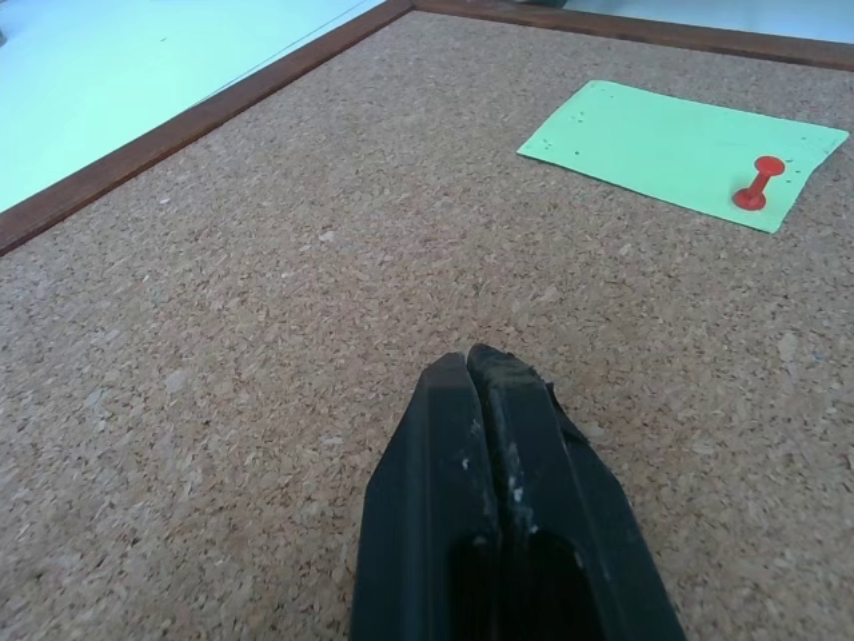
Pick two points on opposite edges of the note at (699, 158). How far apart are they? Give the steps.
Actual size ~ 7.8 cm
Edge pixels: (541, 126), (806, 181)
Apparent size = sqrt((806 - 541)**2 + (181 - 126)**2) = 271 px
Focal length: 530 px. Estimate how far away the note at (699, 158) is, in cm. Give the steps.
Depth = focal length * actual size / apparent size = 530 * 7.8 / 271 = 15.3 cm
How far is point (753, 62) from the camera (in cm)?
19.2
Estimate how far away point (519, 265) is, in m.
0.13
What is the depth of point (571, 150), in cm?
16.2
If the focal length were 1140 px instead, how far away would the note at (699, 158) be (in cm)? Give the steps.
Depth = focal length * actual size / apparent size = 1140 * 7.8 / 271 = 32.8 cm
